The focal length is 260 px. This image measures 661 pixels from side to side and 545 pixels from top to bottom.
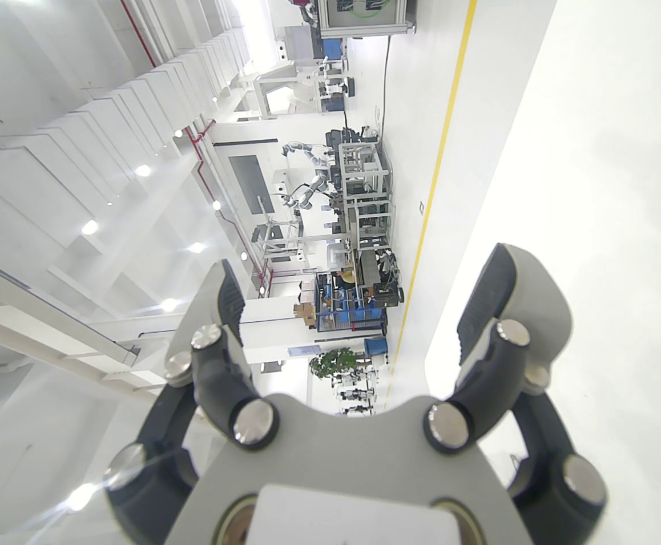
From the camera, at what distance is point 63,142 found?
2877mm

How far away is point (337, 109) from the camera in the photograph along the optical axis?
585.9 cm

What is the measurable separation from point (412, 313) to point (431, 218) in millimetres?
1643

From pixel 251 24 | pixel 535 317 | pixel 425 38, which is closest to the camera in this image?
pixel 535 317

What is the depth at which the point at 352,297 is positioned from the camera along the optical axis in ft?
18.283

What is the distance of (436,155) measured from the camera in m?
2.066

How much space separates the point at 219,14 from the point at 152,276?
549.7 cm

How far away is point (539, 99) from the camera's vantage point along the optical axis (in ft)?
0.776

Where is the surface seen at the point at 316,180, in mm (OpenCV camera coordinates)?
(-209, -1495, 3980)

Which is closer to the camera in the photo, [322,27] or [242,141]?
[322,27]

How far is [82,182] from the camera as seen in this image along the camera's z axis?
3.119 meters

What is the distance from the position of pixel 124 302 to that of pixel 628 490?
6.248 m

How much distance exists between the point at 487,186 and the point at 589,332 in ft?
4.946

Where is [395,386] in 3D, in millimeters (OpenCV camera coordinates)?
(1412, 2369, 5606)

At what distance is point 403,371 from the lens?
182.08 inches

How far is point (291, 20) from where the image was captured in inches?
185.30

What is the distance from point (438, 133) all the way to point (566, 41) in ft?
7.079

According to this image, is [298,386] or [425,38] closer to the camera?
[425,38]

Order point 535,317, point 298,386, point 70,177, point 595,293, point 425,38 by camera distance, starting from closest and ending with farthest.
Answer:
point 535,317
point 595,293
point 425,38
point 70,177
point 298,386

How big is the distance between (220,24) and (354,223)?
5.225 metres

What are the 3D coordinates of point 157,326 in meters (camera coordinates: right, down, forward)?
(-3.418, 1.015, 5.619)

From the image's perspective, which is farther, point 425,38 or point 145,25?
point 145,25

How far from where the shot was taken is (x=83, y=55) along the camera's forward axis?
345.5 centimetres
